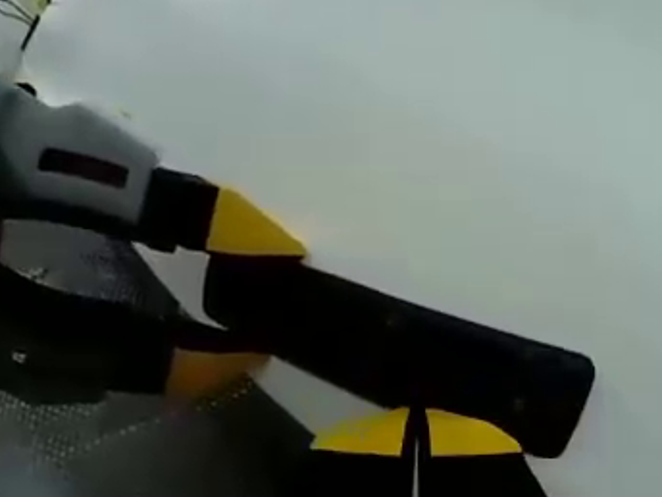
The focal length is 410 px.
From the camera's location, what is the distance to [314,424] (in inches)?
5.99

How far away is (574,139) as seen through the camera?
0.118m

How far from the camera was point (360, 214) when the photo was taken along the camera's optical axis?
15.3 centimetres

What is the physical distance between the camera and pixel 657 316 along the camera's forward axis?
10.0 centimetres

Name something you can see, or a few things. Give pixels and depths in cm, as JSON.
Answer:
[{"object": "remote", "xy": [410, 351], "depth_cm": 12.9}]

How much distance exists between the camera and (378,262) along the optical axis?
14.8 centimetres

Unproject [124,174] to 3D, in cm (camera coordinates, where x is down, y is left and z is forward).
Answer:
(-1.9, 5.9, 10.2)

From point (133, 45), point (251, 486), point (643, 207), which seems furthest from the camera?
point (133, 45)

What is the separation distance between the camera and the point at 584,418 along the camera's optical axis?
10.9 cm

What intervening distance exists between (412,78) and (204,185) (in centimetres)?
9.0

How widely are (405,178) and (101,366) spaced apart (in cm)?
12.5

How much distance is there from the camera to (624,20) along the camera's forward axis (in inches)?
4.27

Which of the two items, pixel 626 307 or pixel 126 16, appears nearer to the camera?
pixel 626 307

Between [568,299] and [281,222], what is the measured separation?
0.114 m

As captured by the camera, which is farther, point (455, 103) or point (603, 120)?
point (455, 103)

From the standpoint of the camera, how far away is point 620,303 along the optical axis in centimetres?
10.7

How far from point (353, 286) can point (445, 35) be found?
10.6 centimetres

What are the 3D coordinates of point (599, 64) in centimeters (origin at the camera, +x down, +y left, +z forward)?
(-6.8, -9.6, 11.4)
